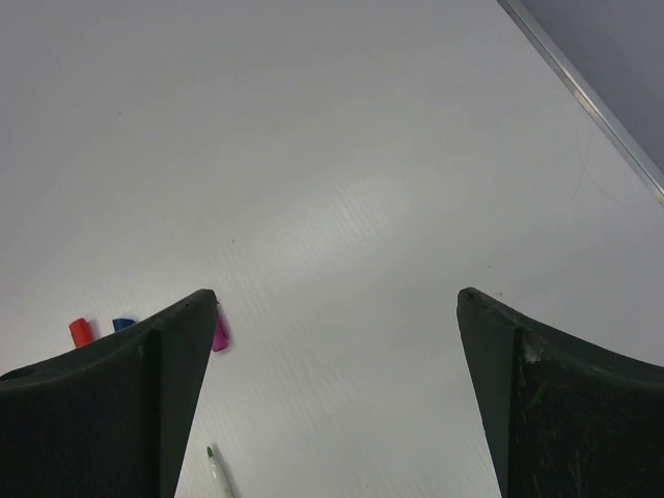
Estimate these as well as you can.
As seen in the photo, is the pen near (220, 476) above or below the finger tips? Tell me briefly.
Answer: In the photo, the pen near (220, 476) is below the finger tips.
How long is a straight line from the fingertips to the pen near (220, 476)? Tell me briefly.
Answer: 19.3 cm away.
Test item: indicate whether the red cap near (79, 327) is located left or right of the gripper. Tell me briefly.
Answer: Left for the red cap near (79, 327).
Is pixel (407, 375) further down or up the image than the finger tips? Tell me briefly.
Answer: In the image, pixel (407, 375) appears further down.
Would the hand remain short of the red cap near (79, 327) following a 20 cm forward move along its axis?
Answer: No.
